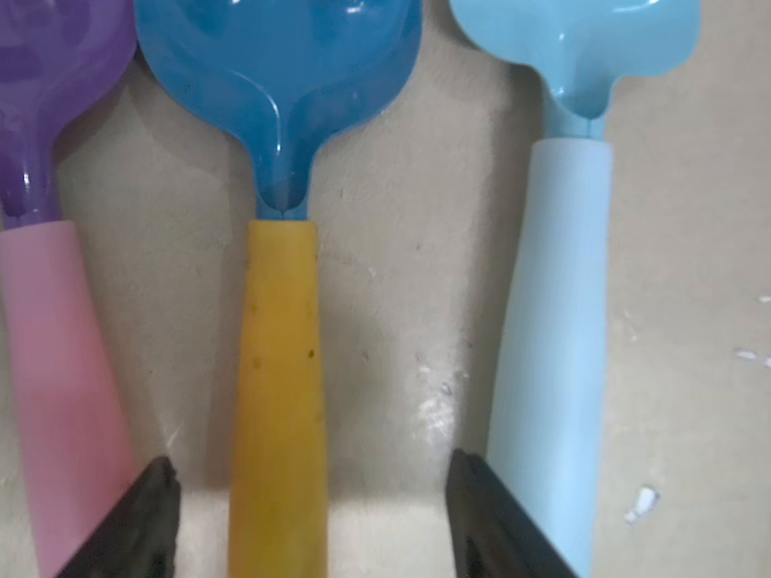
(1) Tell me how much farther the gripper must advance to line up with the pink handle at column 80, row 470. Give it in cm. Return JSON.
Solution: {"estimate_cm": 0.6}
(2) to reach the pink handle at column 80, row 470 do the jaws go right? Return JSON.
Solution: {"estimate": false}
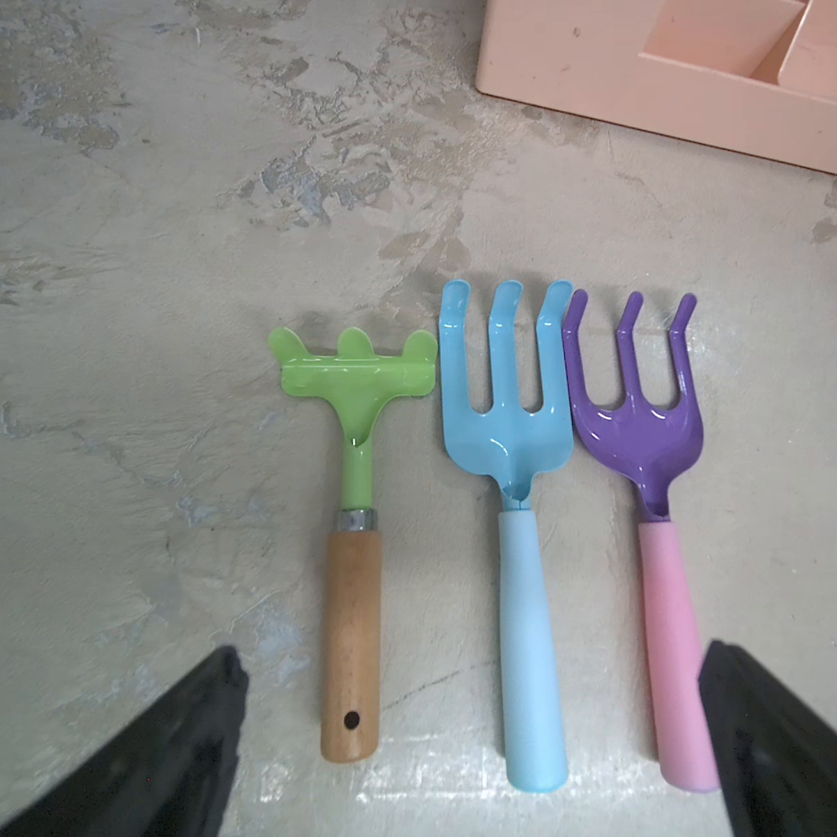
(3) Tell me how much farther the gripper must advance to line up with the wooden handle at column 350, row 719. Give it in cm. Return JSON.
Solution: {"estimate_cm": 4.5}
(4) to reach the pink handle at column 676, row 655 do the jaws go right? Return JSON.
Solution: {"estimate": true}
